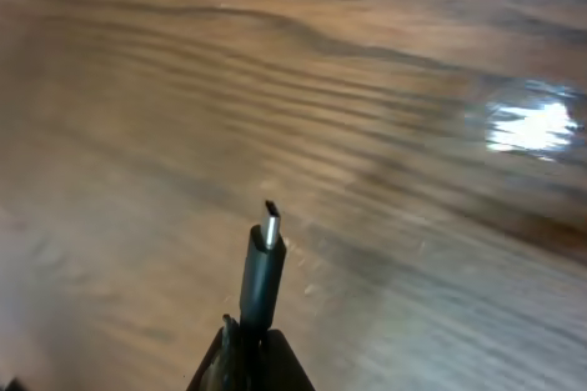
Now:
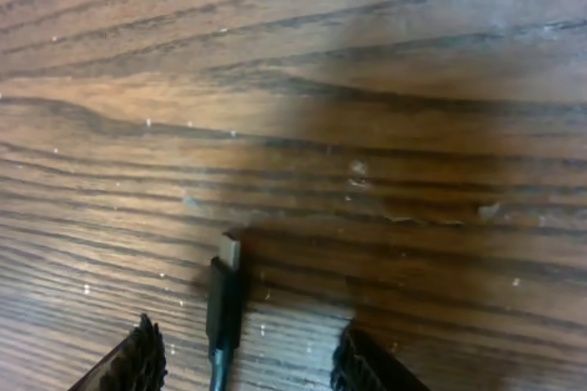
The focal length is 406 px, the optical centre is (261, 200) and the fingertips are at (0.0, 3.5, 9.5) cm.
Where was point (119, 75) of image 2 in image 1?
out of view
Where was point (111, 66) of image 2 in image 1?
out of view
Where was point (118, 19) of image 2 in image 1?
out of view
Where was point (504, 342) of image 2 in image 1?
out of view
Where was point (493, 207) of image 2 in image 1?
out of view
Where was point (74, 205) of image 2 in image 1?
[276, 110]
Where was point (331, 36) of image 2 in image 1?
out of view
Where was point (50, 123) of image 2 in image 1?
[271, 36]
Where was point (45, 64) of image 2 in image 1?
out of view
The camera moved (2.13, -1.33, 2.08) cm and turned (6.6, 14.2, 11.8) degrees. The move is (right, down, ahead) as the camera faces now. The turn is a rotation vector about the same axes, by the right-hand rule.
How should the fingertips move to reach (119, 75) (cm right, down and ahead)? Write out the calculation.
Same point in image 1: out of view, so can't triangulate
Depth by eye ≈ 10.5 cm
Right of the camera = (x - centre x) · depth / focal length = (119 - 261) · 10.5 / 406 = -3.7 cm
Down from the camera = (y - centre y) · depth / focal length = (75 - 200) · 10.5 / 406 = -3.2 cm
Offset = (right, down, depth) - fingertips = (-3.7, -3.2, 10.5) - (0.0, 3.5, 9.5) = (-3.7, -6.7, 1.0) cm
Between the fingers? no
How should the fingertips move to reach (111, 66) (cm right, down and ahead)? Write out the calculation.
Same point in image 1: out of view, so can't triangulate
Depth by eye ≈ 10.5 cm
Right of the camera = (x - centre x) · depth / focal length = (111 - 261) · 10.5 / 406 = -3.9 cm
Down from the camera = (y - centre y) · depth / focal length = (66 - 200) · 10.5 / 406 = -3.5 cm
Offset = (right, down, depth) - fingertips = (-3.9, -3.5, 10.5) - (0.0, 3.5, 9.5) = (-3.9, -7.0, 1.0) cm
Between the fingers? no
